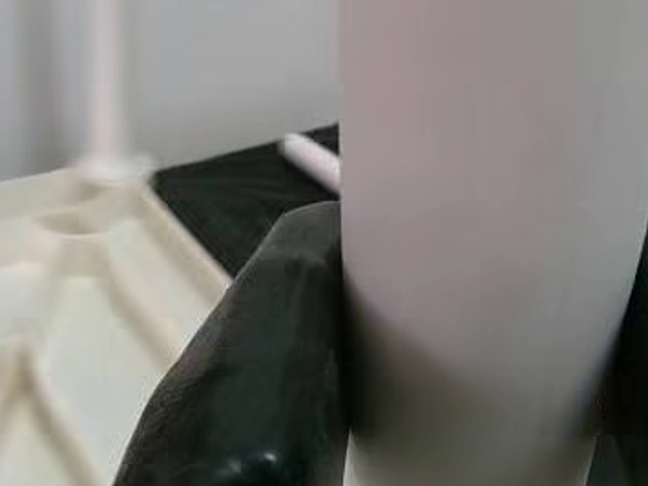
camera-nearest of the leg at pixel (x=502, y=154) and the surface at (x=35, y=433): the leg at pixel (x=502, y=154)
